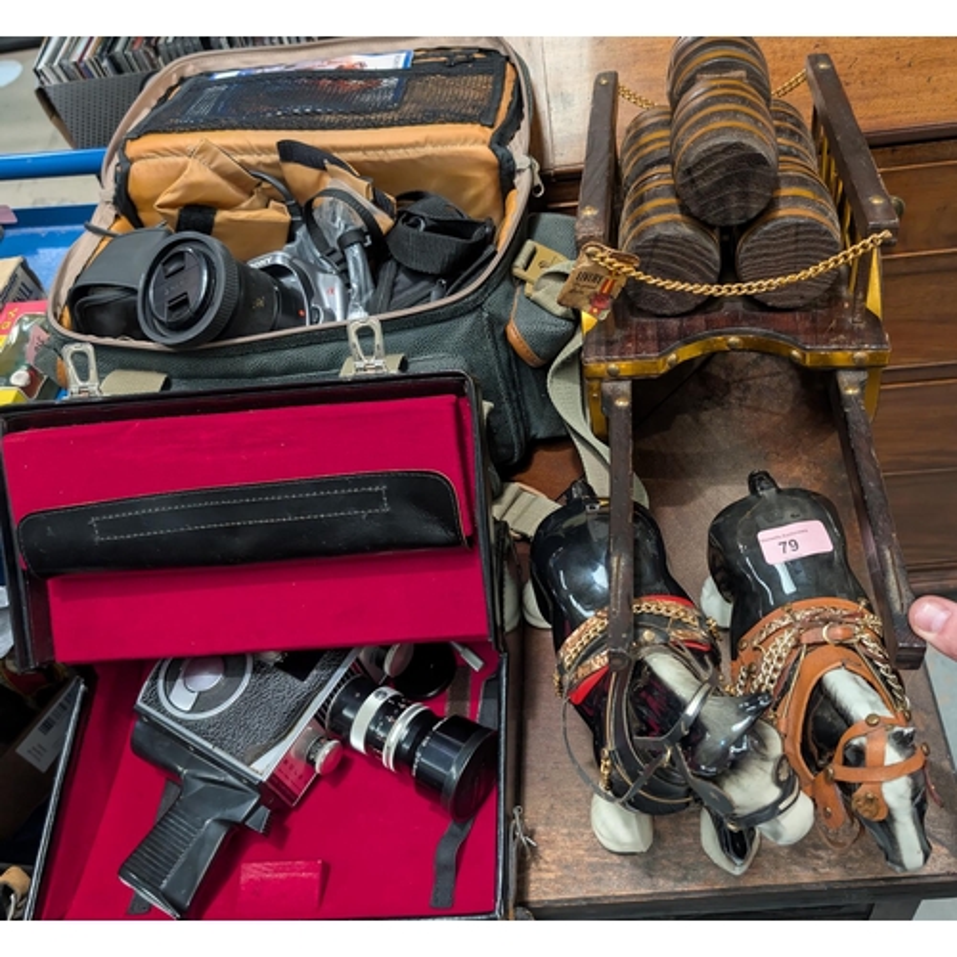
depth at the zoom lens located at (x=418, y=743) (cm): 84.7
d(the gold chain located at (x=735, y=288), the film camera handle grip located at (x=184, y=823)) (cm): 47.7
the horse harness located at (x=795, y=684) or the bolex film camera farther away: bolex film camera
